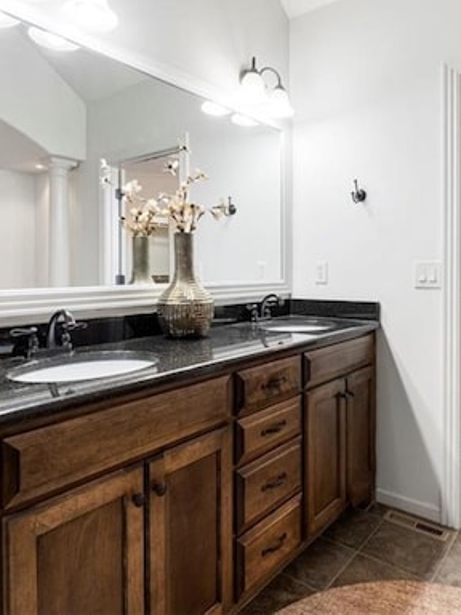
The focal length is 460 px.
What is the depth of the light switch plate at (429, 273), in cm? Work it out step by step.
Endpoints: (413, 273), (441, 273)
Real span ~ 13.0 cm
Span in pixels = 441 - 413 = 28 px
Depth = focal length * real span / span in pixels = 460 * 13.0 / 28 = 213.6 cm
